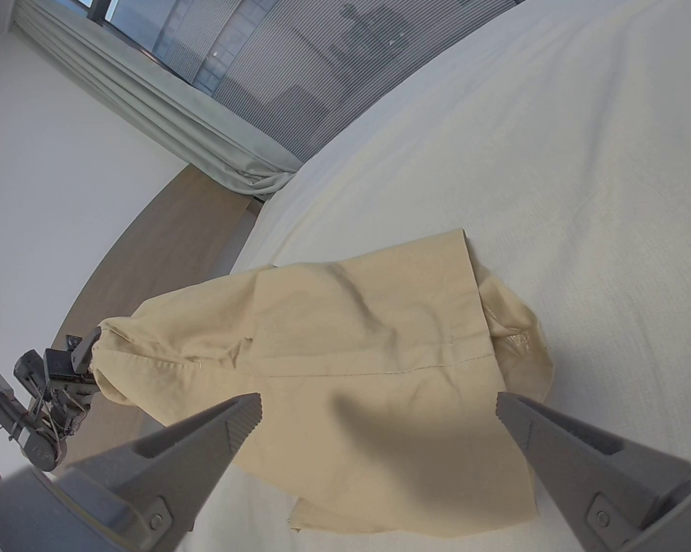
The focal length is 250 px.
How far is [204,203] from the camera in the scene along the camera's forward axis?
3.728 ft

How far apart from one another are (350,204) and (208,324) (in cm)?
29.4

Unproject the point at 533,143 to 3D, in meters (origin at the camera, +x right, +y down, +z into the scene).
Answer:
(0.173, -0.125, 0.181)

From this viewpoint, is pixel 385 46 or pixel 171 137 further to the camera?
pixel 171 137

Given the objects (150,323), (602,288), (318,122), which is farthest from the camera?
(318,122)

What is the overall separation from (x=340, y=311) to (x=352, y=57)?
1.211 m

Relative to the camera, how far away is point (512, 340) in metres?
0.124

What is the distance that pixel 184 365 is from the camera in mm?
236

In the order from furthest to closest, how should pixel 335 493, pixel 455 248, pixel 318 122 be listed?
pixel 318 122 > pixel 455 248 > pixel 335 493

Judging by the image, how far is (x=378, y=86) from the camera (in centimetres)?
98.2

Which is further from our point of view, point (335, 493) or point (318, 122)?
point (318, 122)

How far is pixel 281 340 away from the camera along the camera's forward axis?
171 millimetres

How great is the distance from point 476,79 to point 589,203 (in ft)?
1.235

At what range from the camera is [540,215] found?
150 millimetres

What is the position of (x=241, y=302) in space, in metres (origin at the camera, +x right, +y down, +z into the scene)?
(-0.106, 0.027, 0.253)

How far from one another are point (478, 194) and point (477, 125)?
13.5 centimetres

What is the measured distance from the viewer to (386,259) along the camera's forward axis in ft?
0.629

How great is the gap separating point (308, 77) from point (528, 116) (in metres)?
1.132

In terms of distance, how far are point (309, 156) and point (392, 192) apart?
1118 mm

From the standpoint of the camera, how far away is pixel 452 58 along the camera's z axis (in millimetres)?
523

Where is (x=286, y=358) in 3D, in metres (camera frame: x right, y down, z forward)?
(-0.039, 0.053, 0.160)

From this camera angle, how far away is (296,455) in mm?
141

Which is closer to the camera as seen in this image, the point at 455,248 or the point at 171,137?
the point at 455,248
